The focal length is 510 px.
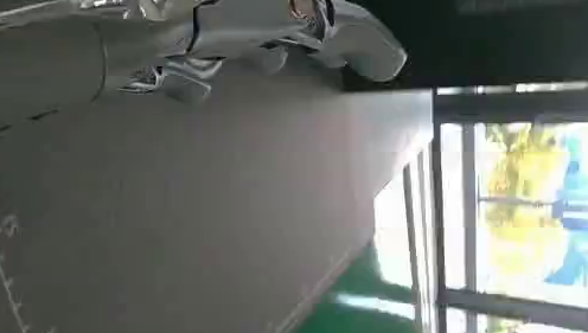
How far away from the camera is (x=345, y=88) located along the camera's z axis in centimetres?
42.6

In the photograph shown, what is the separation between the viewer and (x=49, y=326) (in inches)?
7.30

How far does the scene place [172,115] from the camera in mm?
247

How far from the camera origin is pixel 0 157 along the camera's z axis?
165 mm

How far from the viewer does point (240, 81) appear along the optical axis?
0.299 m
